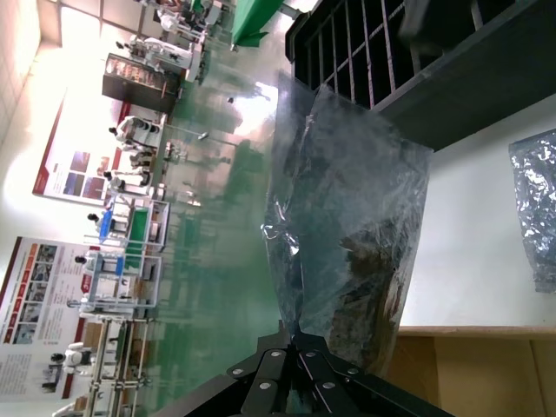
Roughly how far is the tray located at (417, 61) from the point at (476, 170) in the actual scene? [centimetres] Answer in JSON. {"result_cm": 16.4}
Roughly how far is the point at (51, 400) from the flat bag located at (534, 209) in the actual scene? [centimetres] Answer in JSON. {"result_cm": 784.3}
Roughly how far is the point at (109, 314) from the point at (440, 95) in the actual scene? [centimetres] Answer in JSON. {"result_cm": 667.9}
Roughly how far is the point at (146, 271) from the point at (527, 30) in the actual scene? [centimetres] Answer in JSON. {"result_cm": 667.6}
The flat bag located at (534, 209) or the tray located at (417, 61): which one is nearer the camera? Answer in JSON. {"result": "flat bag"}
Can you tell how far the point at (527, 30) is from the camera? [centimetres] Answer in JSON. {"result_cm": 30.4}
